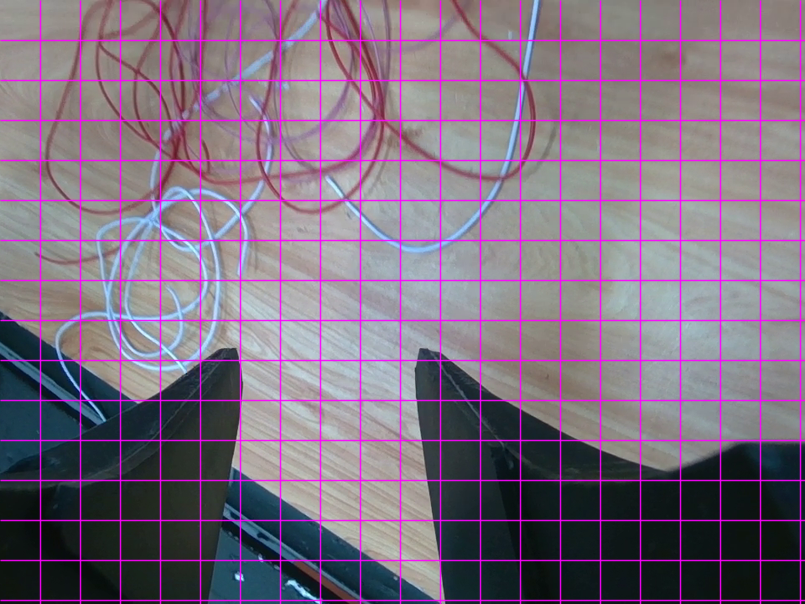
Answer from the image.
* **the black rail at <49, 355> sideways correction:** Left by 8.0in.
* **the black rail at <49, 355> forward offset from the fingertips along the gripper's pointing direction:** 5.4in.
